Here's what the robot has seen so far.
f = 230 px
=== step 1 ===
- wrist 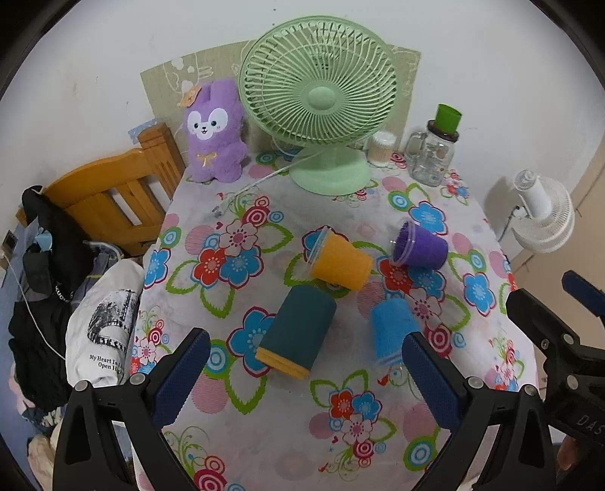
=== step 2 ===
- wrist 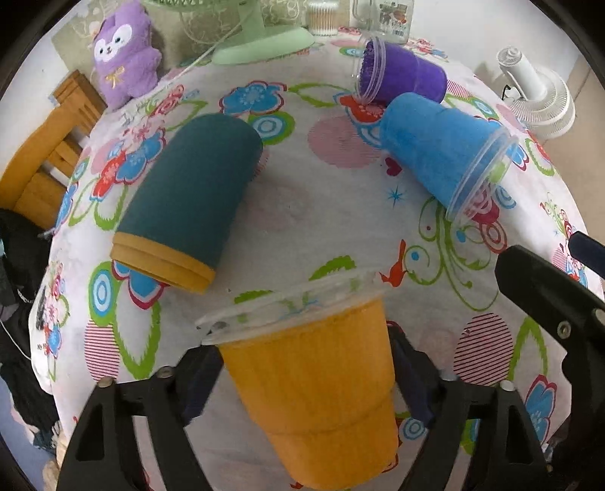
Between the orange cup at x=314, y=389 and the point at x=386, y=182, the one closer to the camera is the orange cup at x=314, y=389.
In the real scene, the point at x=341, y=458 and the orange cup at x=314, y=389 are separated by 3.7 centimetres, point to point.
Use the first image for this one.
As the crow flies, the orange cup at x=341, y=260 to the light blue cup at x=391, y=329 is 10.7 centimetres.
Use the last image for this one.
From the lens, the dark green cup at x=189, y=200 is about 10.0 centimetres away.
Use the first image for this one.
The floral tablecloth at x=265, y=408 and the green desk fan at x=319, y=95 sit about 39.4 centimetres from each other.
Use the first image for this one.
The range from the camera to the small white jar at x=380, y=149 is 44.6 centimetres.
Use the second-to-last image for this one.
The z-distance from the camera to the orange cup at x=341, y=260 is 29.2 centimetres.
